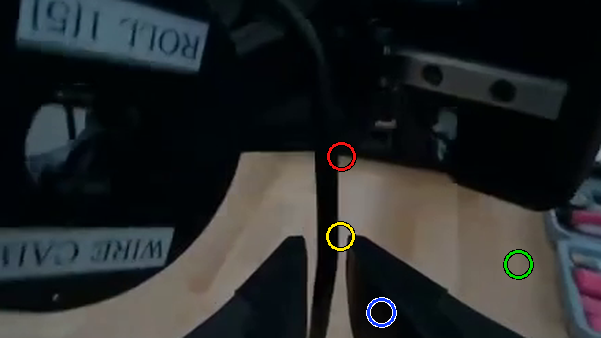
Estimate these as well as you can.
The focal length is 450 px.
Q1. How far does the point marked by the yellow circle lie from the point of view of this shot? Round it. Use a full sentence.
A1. In camera coordinates, the point marked by the yellow circle has a depth of 46 cm.

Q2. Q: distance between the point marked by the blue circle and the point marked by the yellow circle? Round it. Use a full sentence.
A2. Going straight from the point marked by the blue circle to the point marked by the yellow circle covers 39 cm.

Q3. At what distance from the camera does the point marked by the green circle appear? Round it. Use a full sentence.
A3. The estimated depth of the point marked by the green circle from the camera is 44 cm.

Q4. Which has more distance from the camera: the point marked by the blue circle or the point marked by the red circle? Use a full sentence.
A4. Between the point marked by the red circle and the point marked by the blue circle, the more distant from the lens is the point marked by the red circle.

